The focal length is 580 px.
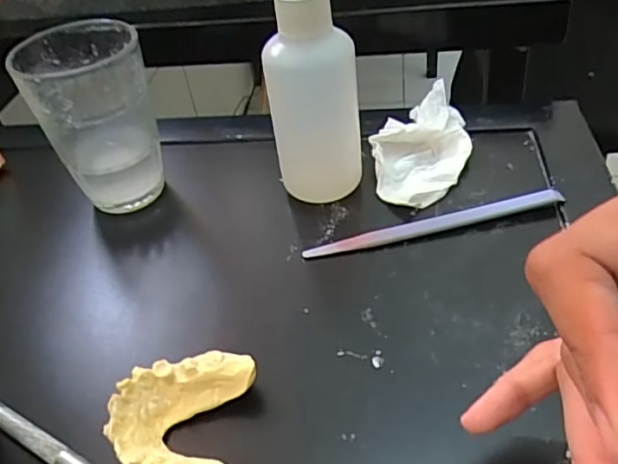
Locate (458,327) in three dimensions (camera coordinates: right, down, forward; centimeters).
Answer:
(6.6, 4.3, 25.8)

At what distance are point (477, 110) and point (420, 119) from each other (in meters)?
0.046

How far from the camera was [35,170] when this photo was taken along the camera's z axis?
16.48 inches

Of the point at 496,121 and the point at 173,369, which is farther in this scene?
the point at 496,121

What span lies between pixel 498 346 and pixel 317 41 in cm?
16.2

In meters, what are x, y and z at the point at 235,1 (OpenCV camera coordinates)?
(-0.056, -0.177, 0.444)

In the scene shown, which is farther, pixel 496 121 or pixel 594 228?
pixel 496 121

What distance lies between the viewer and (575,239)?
0.136 m

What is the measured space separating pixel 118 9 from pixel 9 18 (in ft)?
0.308

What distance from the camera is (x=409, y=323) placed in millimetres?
262

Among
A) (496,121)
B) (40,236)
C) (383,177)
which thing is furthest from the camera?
(40,236)

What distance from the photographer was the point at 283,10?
0.893 feet

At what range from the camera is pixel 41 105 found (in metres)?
0.294

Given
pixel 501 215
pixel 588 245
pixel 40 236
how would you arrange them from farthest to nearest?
pixel 40 236 → pixel 501 215 → pixel 588 245

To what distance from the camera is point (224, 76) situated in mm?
447

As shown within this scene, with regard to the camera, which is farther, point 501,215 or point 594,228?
point 501,215

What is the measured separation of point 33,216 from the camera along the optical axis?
417 mm

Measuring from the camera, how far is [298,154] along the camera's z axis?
31.3 centimetres

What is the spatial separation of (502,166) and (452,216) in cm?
6.1

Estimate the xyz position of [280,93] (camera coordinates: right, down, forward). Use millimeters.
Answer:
(-14, -69, 289)

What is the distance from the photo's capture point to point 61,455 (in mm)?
224

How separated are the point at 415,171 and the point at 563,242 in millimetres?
210

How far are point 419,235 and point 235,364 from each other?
122 mm
